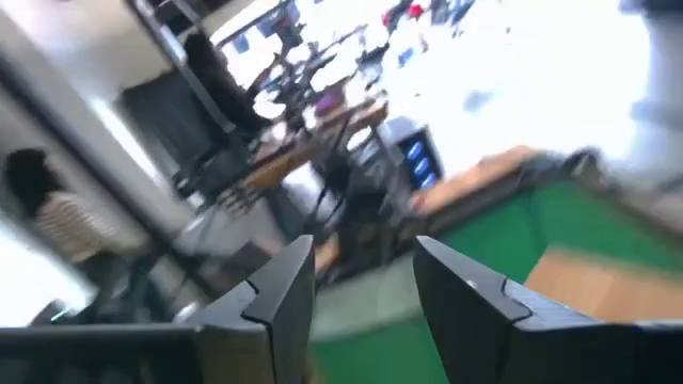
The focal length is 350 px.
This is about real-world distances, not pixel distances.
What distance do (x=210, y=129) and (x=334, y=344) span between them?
2116 mm

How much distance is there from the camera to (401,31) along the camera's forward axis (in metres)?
3.617

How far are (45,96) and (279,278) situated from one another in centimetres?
72.6

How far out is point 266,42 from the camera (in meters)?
3.480

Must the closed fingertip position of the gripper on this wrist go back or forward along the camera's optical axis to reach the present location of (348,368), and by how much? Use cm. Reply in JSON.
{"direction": "forward", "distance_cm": 43.8}

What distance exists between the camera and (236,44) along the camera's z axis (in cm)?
343.6

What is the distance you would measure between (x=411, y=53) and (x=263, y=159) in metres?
2.327

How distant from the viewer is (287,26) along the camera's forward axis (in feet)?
11.430

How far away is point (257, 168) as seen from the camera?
199.7cm

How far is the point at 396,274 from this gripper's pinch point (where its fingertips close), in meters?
0.580

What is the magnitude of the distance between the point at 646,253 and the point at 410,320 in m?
0.343

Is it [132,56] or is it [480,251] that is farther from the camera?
[132,56]

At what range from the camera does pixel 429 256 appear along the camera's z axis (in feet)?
0.308

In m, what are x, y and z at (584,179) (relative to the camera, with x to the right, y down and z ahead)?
(0.450, -0.024, 0.635)

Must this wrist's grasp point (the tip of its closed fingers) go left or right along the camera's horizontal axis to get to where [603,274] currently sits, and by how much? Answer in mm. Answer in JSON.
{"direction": "right", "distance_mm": 323}

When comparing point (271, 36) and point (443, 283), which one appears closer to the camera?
point (443, 283)

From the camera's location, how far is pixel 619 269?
469 millimetres

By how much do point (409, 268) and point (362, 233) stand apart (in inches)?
7.43

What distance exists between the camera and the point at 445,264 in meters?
0.085

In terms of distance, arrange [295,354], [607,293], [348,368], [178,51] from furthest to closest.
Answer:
[178,51] > [348,368] > [607,293] > [295,354]

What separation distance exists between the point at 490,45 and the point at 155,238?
349.2cm

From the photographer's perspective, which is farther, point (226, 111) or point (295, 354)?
point (226, 111)

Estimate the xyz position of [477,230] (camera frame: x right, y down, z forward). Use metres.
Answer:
(0.264, 0.074, 0.670)

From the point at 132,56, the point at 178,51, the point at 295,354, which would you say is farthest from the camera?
the point at 132,56

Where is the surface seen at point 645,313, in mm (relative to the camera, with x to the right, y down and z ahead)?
(334, 132, 377)

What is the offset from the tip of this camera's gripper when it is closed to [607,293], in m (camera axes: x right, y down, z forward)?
(0.312, 0.104, 0.306)

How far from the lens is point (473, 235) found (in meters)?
0.664
